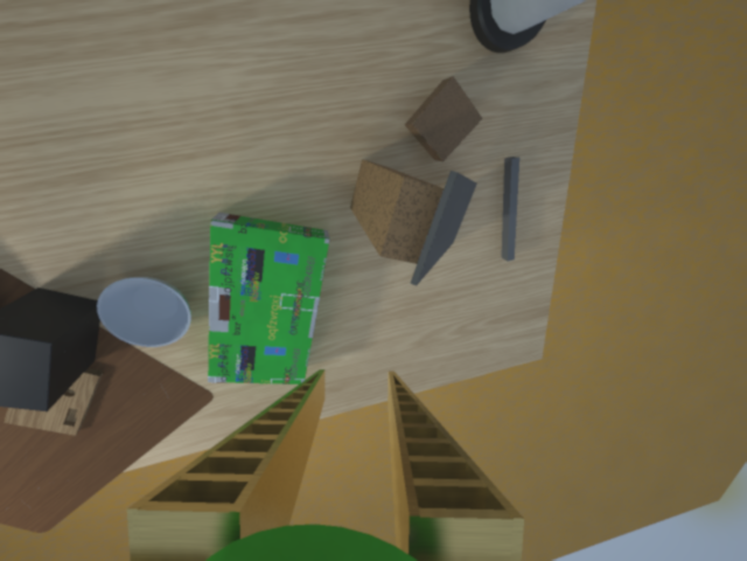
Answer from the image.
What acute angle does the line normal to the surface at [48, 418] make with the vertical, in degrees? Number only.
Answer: 0
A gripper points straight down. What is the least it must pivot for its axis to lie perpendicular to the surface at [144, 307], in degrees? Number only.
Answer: 1
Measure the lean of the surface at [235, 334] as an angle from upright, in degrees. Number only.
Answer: 90
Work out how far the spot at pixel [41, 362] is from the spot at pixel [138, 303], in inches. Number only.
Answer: 4
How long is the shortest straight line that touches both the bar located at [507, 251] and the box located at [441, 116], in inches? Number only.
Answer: 3
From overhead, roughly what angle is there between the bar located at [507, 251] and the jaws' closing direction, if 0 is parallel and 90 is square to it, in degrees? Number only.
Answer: 79
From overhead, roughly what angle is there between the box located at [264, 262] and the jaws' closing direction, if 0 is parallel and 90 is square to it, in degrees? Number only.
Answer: 78
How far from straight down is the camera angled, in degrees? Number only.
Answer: 28
